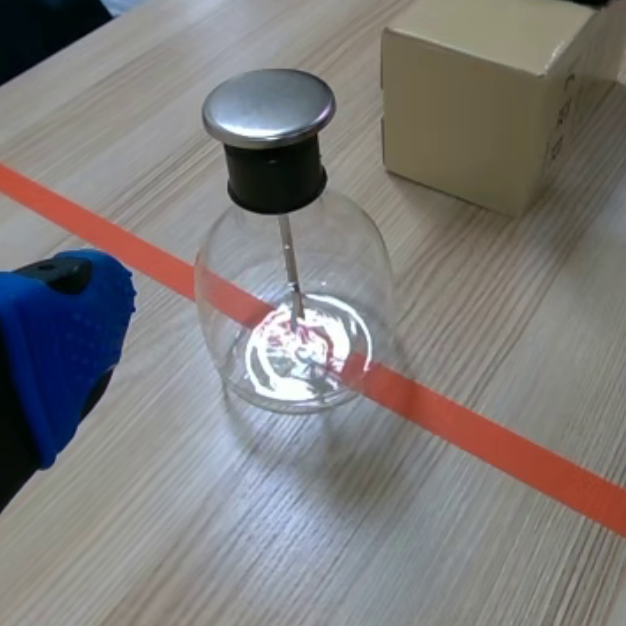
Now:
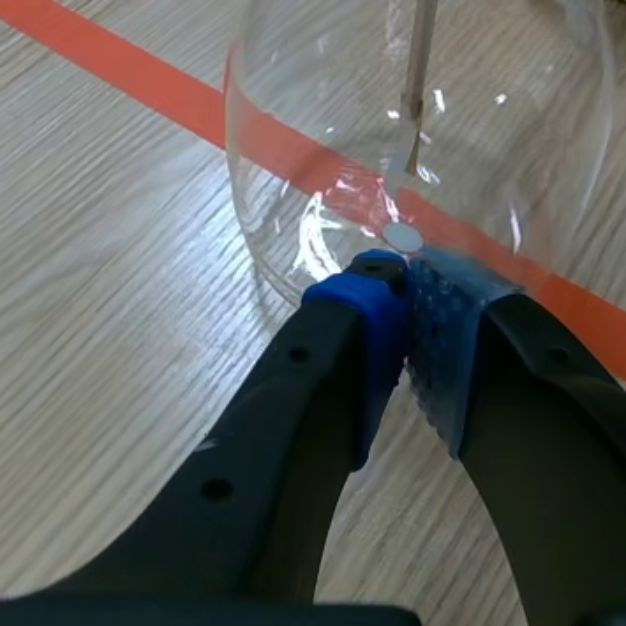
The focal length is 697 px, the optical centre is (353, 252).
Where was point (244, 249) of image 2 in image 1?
[214, 368]
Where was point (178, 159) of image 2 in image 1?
[181, 315]
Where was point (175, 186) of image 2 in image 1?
[178, 332]
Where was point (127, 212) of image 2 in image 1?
[150, 349]
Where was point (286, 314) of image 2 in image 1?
[238, 403]
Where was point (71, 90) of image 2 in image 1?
hidden
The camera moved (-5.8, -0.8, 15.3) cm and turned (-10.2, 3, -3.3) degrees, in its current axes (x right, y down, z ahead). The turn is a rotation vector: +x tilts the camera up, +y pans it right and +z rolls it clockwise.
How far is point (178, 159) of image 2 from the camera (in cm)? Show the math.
Same point in image 1: (181, 315)
Lens distortion: small
With the camera's turn undone = (181, 315) rotated by (10.2, -3, 3.3) degrees = (142, 179)
Shift in x = 142 - 178 = -36 px
Pixels from centre = 142 - 353 = -211 px
Depth = (focal length * move right - pixels from centre * move ahead) / shift = (697 * (-5.8) - (-211) * 15.3) / (-36) = (-4042.6 - (-3228.3)) / (-36) = -814.3 / (-36) = 22.6 cm
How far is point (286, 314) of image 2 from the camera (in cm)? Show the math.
Same point in image 1: (238, 403)
Lens distortion: small
With the camera's turn undone = (238, 403) rotated by (10.2, -3, 3.3) degrees = (198, 270)
Shift in x = 198 - 286 = -88 px
Pixels from centre = 198 - 353 = -155 px
Depth = (focal length * move right - pixels from centre * move ahead) / shift = (697 * (-5.8) - (-155) * 15.3) / (-88) = (-4042.6 - (-2371.5)) / (-88) = -1671.1 / (-88) = 19.0 cm
